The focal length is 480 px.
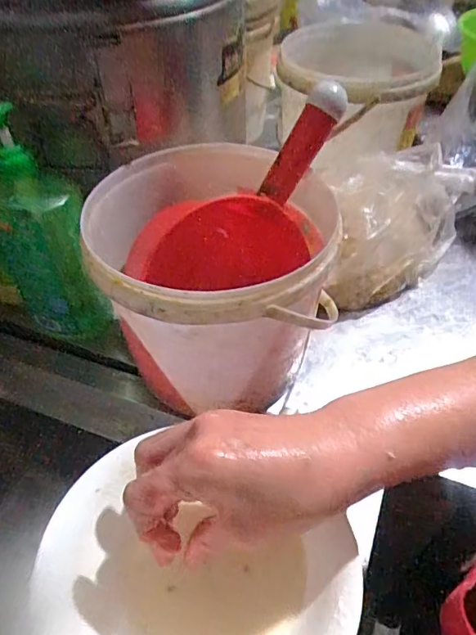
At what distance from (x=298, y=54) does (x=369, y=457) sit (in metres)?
0.681

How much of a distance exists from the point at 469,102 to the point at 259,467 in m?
0.723

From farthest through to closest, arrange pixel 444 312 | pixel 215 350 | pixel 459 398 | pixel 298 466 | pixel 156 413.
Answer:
pixel 444 312 > pixel 156 413 > pixel 215 350 > pixel 459 398 > pixel 298 466

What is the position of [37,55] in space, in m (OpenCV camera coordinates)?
(-0.172, -0.224, 0.409)

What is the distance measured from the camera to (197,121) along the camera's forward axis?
55.4cm

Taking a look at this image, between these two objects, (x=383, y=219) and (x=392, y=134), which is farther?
(x=392, y=134)

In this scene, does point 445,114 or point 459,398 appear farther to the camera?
point 445,114

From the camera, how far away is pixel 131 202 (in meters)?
0.490

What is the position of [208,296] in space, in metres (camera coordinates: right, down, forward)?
(-0.021, -0.015, 0.349)

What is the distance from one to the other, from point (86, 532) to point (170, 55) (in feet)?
1.399

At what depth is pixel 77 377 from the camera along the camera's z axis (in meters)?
0.543

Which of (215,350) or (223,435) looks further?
(215,350)

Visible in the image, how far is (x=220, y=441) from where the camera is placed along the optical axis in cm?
23.5

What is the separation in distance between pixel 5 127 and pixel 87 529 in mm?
347

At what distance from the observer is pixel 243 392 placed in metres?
0.470

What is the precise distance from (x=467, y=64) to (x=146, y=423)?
35.93 inches

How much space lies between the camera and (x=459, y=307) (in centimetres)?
60.7

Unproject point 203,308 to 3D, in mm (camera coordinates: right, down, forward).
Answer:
(-26, -6, 352)

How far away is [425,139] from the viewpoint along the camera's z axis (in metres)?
0.768

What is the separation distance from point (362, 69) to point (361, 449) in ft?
2.620

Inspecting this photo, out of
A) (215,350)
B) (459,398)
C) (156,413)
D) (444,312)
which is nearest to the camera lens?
(459,398)

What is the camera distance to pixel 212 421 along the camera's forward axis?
0.812 feet

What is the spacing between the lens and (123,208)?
0.481 m
